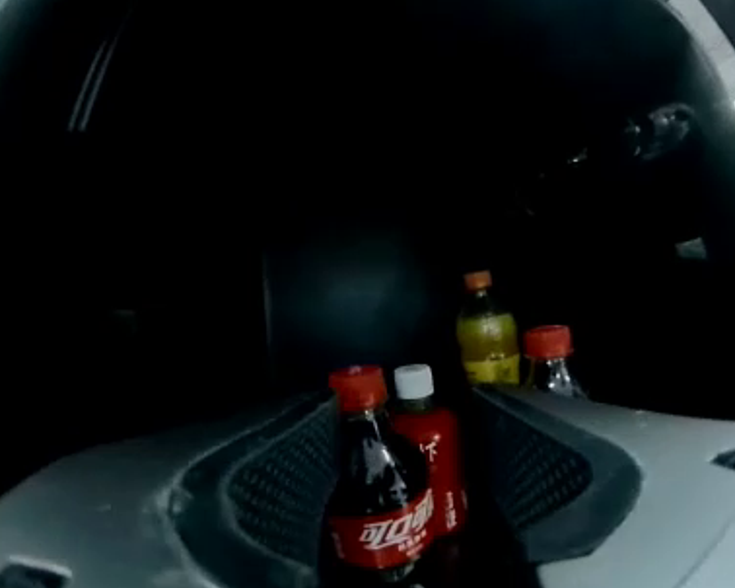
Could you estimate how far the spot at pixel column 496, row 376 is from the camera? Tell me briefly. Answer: Close to 0.253 meters.
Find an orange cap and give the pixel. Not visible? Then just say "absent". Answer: column 479, row 279
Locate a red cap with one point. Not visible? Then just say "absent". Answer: column 547, row 339
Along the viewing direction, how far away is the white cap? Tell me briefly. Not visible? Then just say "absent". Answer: Roughly 0.218 meters from the viewpoint.
